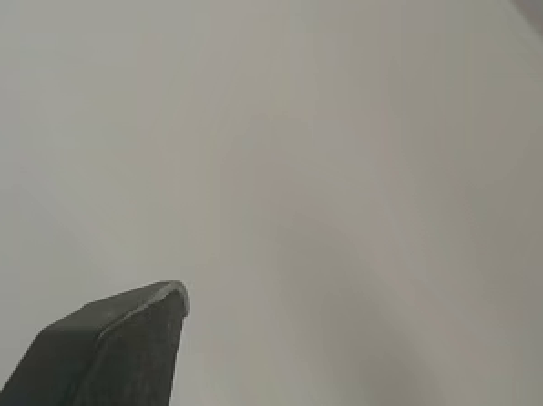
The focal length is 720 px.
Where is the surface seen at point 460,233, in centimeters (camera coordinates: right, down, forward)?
(4.9, 0.8, 18.3)

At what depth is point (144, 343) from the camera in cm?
8.6

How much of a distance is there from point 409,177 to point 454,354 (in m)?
0.048

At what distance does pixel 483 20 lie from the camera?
0.199 meters

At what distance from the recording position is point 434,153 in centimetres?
19.1

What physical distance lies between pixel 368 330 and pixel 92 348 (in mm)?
119

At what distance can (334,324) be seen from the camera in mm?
185

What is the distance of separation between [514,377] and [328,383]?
1.85 inches

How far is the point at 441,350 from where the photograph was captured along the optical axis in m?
0.177

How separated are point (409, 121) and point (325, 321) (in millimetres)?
59

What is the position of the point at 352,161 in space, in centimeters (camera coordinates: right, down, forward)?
(2.2, -1.1, 19.5)

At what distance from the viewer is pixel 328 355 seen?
0.604 feet

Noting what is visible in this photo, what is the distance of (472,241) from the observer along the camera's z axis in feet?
0.596

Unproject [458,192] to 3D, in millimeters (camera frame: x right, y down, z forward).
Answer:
(49, -3, 186)

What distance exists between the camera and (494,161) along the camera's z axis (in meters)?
0.187

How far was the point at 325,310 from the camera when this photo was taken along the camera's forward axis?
187 mm

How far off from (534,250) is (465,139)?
36 millimetres
